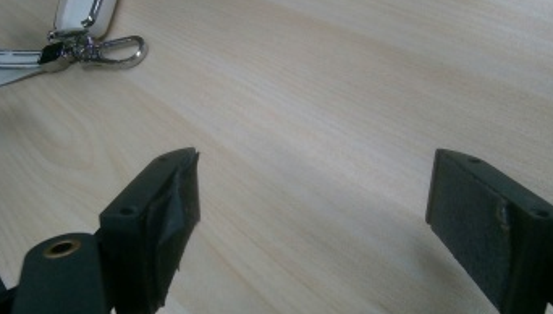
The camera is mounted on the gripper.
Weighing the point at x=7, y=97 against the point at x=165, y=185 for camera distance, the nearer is the point at x=165, y=185.
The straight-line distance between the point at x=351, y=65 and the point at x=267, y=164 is 6.1 cm.
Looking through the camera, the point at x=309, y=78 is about 16.6 cm away.
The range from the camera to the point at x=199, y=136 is 17.0 cm.
